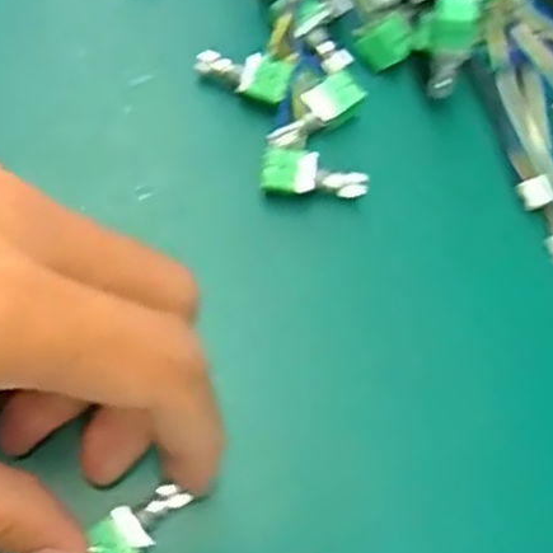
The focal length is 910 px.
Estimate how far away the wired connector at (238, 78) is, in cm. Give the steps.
Edge pixels: (194, 60), (291, 83)
Physical size ≈ 2.9 cm
Size in pixels = sqrt((291 - 194)^2 + (83 - 60)^2) = 100 px
Depth = focal length * physical size / size in pixels = 910 * 2.9 / 100 = 26.4 cm
